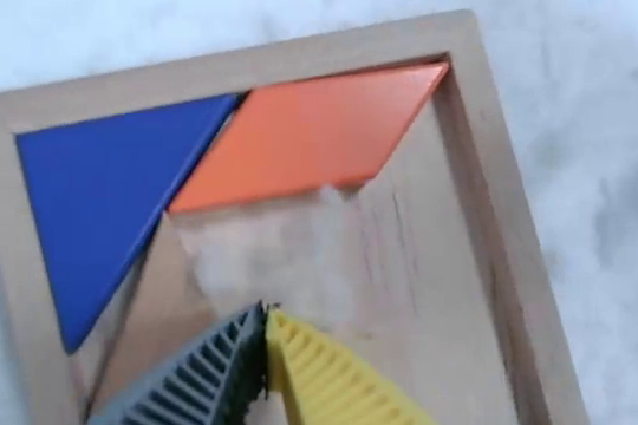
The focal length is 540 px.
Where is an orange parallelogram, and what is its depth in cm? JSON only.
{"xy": [299, 137], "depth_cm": 12.1}
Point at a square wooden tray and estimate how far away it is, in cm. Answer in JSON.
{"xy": [480, 355], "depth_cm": 13.0}
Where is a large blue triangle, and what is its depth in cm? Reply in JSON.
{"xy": [102, 176], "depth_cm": 11.5}
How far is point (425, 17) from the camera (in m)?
0.125
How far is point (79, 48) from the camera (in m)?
0.116
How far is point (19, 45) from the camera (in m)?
0.114
